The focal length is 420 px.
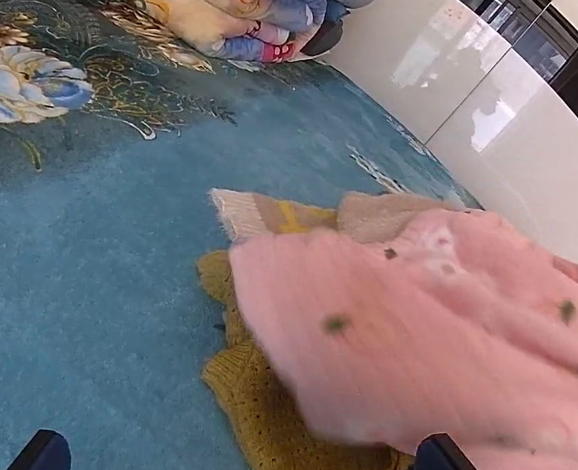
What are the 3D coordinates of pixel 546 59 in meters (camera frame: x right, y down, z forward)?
(2.512, -1.807, 3.246)

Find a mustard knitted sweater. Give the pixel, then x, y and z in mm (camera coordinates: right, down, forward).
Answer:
[294, 445], at (6, 139, 253)

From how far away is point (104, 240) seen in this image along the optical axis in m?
0.310

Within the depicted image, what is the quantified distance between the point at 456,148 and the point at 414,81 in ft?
0.969

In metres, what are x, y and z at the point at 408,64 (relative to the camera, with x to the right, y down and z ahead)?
(0.452, -0.646, 1.433)

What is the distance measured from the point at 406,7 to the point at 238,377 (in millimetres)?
1522

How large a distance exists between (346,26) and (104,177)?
133.9 cm

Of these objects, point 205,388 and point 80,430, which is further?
point 205,388

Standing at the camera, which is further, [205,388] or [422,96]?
[422,96]

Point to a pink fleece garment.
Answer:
[470, 350]

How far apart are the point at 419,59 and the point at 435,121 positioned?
0.803 ft

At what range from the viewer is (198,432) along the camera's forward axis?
0.790 ft

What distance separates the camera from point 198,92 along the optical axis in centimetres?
62.3

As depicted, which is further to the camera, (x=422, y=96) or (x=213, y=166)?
(x=422, y=96)

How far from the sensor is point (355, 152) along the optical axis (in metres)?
0.829

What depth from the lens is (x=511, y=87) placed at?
4.455 feet

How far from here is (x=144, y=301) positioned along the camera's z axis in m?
0.292

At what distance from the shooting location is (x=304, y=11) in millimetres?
887

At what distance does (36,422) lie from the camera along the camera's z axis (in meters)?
0.183
